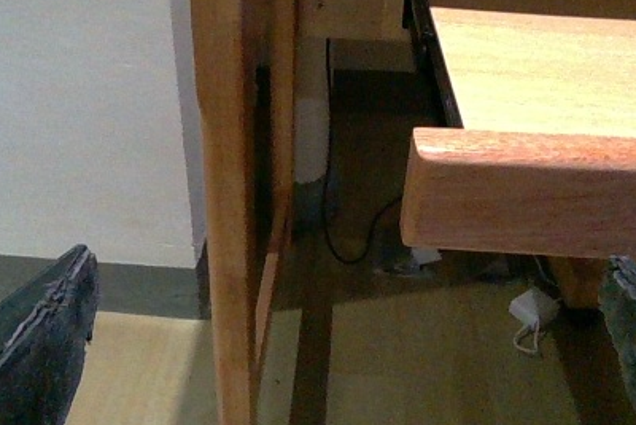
depth of the desk leg at <226, 230>
(Unit: metres) Answer in JSON.
=> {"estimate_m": 0.542}
left or right of the jaws: the desk leg at <226, 230>
Answer in JSON.
=> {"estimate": "left"}
